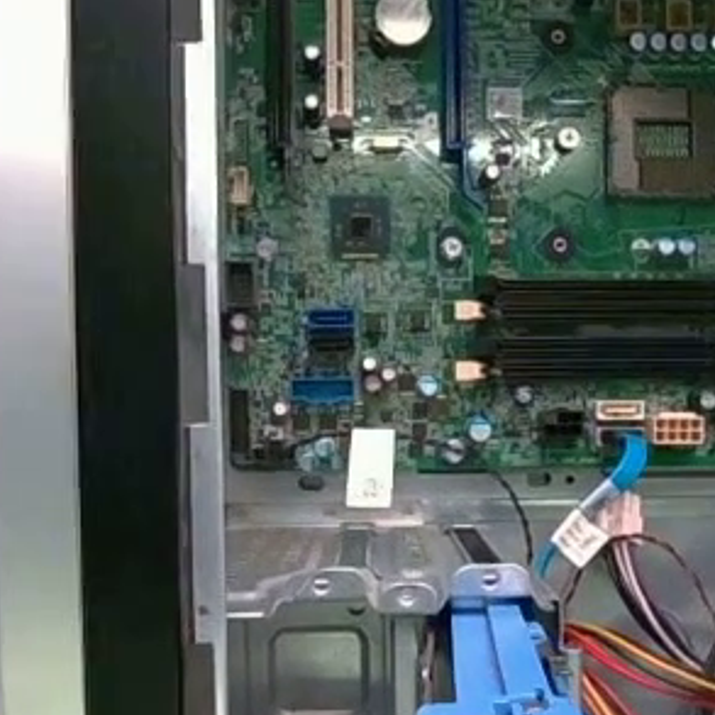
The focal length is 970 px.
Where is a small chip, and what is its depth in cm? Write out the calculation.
Pixel: (359, 215)
Opposite edges: (359, 196), (359, 259)
Apparent span = 259 - 196 = 63 px
Actual span ~ 2.3 cm
Distance from the camera = focal length * actual span / apparent span = 970 * 2.3 / 63 = 35.4 cm
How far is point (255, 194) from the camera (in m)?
0.342
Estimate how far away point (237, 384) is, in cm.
34.3
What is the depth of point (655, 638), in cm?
32.9
